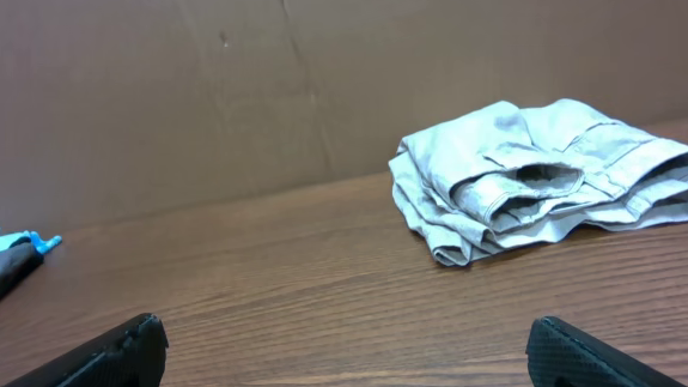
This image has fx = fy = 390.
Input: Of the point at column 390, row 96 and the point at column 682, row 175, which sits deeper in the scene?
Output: point at column 390, row 96
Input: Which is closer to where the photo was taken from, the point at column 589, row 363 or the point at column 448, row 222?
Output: point at column 589, row 363
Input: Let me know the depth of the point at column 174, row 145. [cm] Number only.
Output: 65
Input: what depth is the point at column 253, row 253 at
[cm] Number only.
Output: 51
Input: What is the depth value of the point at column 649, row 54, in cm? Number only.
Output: 55
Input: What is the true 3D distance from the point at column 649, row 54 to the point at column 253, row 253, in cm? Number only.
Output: 62
